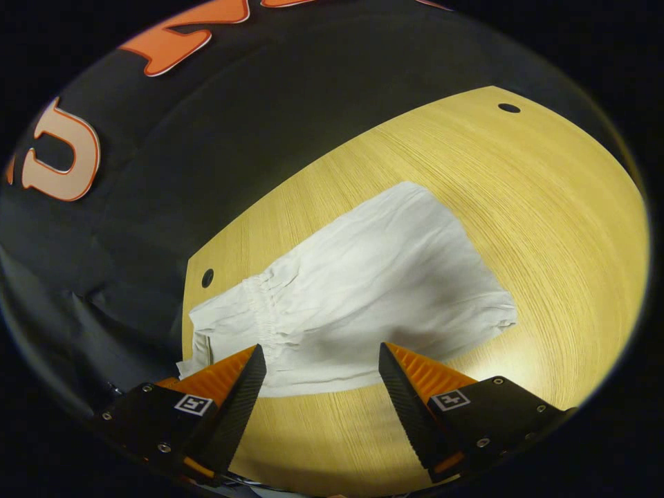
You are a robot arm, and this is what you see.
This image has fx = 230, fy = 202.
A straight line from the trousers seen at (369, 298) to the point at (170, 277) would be 70 cm long.
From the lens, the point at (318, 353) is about 24 cm away.
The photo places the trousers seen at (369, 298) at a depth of 24 cm.
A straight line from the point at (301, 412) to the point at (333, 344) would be 15 cm long.
